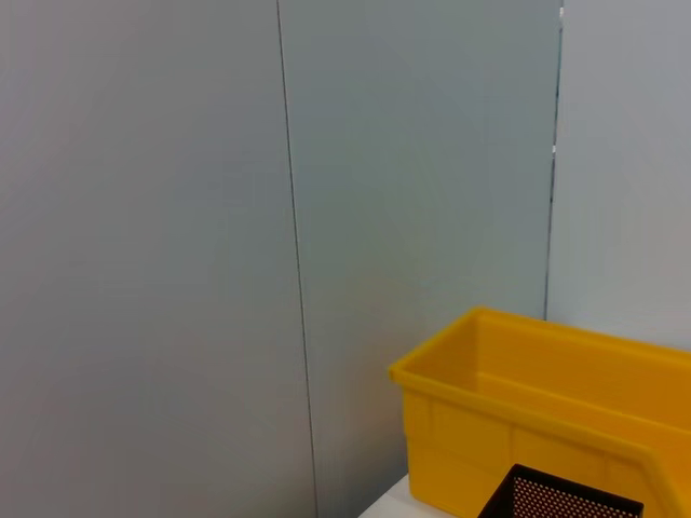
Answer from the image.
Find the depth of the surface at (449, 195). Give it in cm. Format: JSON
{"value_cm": 60.1}
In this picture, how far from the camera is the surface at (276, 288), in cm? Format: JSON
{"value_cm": 45.7}
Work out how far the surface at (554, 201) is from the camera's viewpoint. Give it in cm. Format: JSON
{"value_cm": 76.3}
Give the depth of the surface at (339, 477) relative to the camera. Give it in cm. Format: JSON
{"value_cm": 55.3}
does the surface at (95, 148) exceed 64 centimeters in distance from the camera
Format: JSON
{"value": false}
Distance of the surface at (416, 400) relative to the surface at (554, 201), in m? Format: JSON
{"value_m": 0.385}
